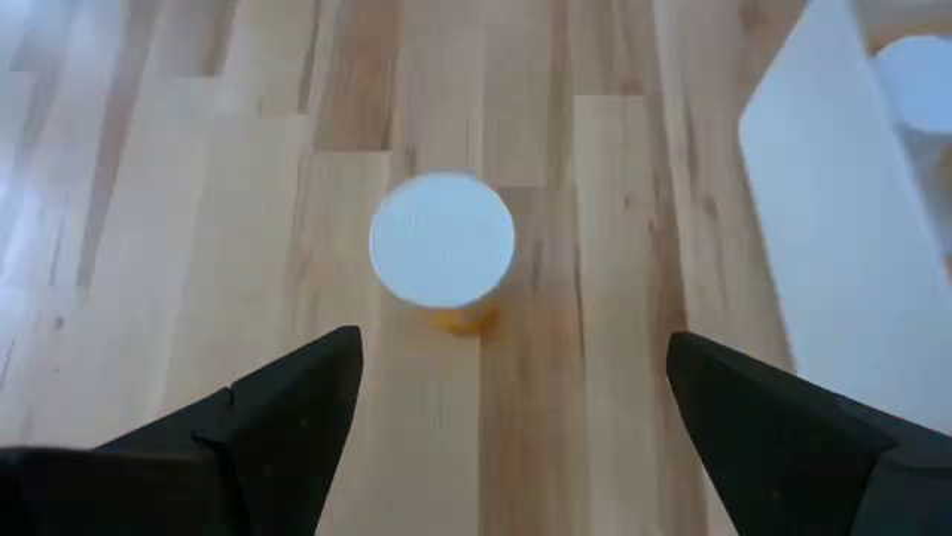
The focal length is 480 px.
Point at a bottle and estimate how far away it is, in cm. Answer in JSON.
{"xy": [442, 250], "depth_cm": 14.8}
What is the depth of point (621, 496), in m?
0.183
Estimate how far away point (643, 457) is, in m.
0.186
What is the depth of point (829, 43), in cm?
15.8
